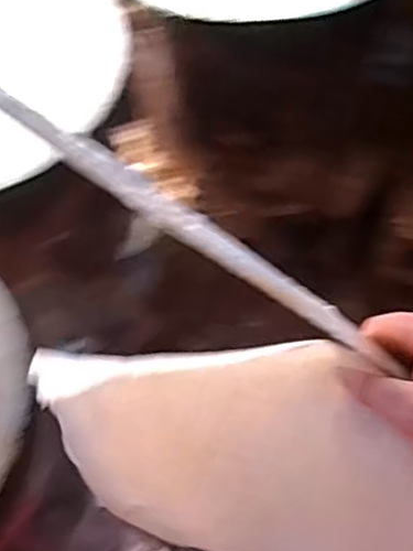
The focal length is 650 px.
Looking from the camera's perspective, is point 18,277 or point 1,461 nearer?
point 1,461

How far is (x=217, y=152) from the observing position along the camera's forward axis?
3.256 ft

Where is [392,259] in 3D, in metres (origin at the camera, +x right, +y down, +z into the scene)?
(0.331, -0.025, 1.153)

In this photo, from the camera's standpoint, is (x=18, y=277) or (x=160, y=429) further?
(x=18, y=277)

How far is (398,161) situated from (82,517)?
0.671m

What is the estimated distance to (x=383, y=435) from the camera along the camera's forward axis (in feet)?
1.128

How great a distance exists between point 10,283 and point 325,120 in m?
0.496

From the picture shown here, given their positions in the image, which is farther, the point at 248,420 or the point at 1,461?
the point at 1,461

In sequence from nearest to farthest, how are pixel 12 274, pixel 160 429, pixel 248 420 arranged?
pixel 248 420, pixel 160 429, pixel 12 274

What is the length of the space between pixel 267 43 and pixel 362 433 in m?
0.652

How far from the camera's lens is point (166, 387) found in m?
0.448

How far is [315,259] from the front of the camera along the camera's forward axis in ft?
3.796

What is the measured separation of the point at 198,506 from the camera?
1.711 feet

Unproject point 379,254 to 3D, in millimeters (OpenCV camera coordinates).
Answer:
(307, -35, 1151)

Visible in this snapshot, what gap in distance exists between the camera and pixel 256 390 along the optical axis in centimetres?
40.3

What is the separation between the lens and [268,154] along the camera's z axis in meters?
0.970

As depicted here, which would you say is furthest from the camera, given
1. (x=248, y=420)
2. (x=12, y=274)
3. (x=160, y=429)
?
(x=12, y=274)

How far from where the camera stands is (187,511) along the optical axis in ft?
1.730

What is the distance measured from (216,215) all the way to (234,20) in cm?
33.6

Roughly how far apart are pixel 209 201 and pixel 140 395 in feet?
1.988

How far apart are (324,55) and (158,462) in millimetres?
634

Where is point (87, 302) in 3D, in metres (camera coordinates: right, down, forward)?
(-0.153, 0.039, 0.873)

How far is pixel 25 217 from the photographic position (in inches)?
28.77
